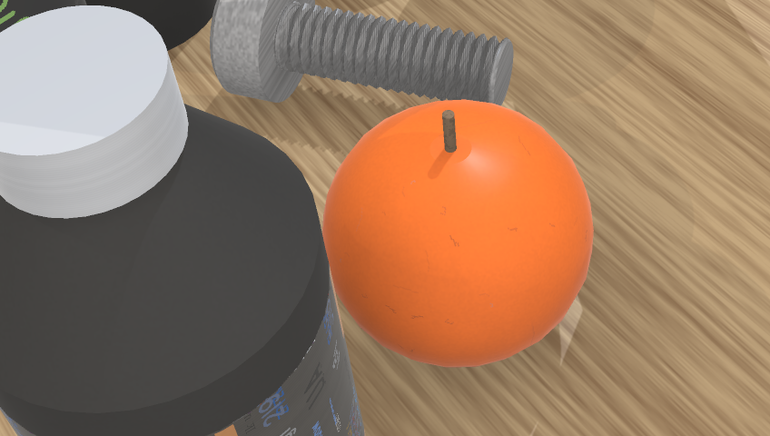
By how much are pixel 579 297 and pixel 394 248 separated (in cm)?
6.6

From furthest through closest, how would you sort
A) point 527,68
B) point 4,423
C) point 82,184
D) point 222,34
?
point 527,68 → point 222,34 → point 4,423 → point 82,184

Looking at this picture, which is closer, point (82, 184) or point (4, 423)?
point (82, 184)

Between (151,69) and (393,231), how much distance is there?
0.290ft

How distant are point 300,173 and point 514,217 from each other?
5.7cm

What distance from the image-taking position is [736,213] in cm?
29.9

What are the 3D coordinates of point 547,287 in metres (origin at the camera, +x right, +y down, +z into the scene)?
(0.034, 0.014, 0.245)

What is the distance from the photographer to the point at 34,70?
16.5 cm

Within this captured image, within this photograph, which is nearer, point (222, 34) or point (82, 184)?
point (82, 184)

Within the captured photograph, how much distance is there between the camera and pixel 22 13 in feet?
0.874

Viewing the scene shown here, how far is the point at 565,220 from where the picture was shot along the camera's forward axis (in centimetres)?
24.6

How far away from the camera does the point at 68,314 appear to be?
171 millimetres

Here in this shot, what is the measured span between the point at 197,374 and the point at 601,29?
0.211m

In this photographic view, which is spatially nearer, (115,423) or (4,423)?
(115,423)

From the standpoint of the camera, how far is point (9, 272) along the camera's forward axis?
6.80 inches

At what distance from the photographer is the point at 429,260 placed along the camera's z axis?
23.9cm

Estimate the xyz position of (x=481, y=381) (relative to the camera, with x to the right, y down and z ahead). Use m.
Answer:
(0.023, 0.038, 0.275)

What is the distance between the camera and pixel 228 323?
0.176m

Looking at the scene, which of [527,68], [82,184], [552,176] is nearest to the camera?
[82,184]

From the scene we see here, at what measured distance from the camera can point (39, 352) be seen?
0.569 ft

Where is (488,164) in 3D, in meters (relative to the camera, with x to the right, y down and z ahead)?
(0.021, -0.011, 0.243)

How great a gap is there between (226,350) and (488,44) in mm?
153

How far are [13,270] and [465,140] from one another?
0.106 m
